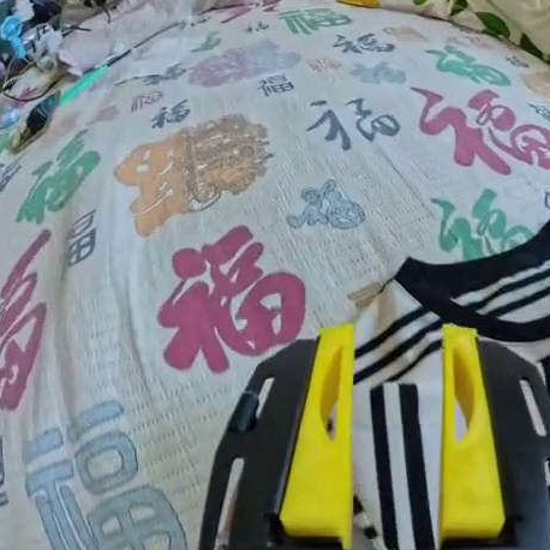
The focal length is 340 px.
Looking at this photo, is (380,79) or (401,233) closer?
(401,233)

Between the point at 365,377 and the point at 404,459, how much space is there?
0.06 m

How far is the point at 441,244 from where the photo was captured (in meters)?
0.27

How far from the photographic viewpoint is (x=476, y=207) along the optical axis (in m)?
0.28

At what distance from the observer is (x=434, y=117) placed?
377 mm

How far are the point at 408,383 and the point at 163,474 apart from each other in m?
0.19

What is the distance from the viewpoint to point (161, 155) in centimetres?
40.8

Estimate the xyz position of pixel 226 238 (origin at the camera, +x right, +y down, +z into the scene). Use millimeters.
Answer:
(-45, -33, 315)

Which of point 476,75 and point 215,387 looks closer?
point 215,387

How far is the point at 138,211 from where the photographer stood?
1.165ft

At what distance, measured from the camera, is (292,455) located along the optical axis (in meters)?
0.07

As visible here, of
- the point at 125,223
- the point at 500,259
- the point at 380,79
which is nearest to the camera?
the point at 500,259

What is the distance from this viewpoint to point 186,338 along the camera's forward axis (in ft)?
0.88

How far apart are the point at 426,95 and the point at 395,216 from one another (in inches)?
9.85

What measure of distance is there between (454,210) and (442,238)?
3.9 cm

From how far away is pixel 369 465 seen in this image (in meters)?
0.18

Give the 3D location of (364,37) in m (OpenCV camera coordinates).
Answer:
(0.129, -0.454, 0.547)

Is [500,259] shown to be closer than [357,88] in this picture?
Yes

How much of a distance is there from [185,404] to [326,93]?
41.1 centimetres

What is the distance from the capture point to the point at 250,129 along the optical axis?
405 mm

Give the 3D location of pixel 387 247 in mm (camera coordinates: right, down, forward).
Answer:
(95, -25, 278)

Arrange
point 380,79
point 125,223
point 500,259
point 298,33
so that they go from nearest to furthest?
point 500,259
point 125,223
point 380,79
point 298,33

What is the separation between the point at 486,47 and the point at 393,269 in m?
0.64
